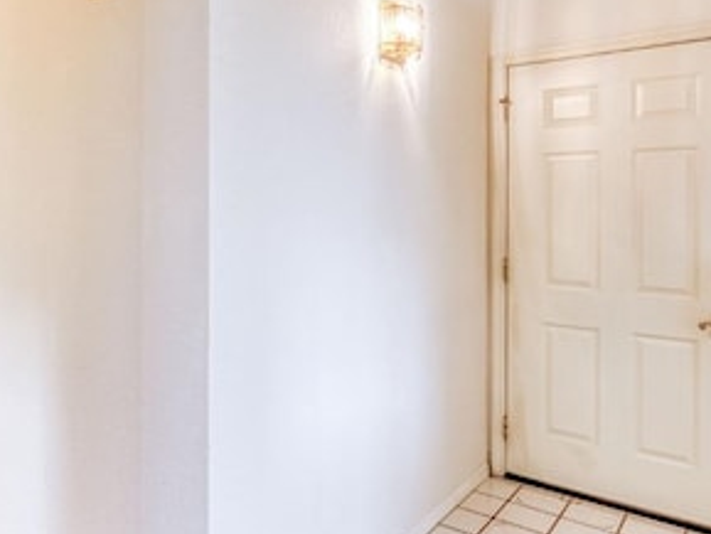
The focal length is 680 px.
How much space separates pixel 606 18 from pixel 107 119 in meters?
2.34

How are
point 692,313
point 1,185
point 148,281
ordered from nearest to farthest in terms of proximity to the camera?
point 148,281 < point 1,185 < point 692,313

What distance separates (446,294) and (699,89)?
1292mm

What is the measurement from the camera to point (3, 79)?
2098mm

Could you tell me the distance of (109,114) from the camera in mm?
1817

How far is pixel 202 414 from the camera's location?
169 cm

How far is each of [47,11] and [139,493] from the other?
149cm

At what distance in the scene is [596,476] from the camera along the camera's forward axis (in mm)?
3396

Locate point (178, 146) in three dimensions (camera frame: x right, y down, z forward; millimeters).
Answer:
(-461, -312, 1676)

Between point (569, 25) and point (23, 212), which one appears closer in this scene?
point (23, 212)

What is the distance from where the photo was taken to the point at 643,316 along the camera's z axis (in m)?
3.26

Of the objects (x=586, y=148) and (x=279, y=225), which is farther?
(x=586, y=148)

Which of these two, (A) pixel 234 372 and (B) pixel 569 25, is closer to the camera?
(A) pixel 234 372

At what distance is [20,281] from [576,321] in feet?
8.04

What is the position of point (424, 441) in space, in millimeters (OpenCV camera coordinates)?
(245, 706, 2919)

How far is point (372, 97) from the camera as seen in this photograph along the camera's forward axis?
7.92 ft

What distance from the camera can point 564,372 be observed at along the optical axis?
344 cm

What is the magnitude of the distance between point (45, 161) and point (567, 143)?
7.67 feet

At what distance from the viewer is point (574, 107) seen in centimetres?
331

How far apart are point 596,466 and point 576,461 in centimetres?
8

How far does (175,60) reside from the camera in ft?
5.46

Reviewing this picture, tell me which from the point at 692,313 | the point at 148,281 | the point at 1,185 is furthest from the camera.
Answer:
the point at 692,313

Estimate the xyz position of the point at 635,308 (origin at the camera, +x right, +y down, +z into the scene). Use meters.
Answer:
(1.15, 0.17, 3.27)
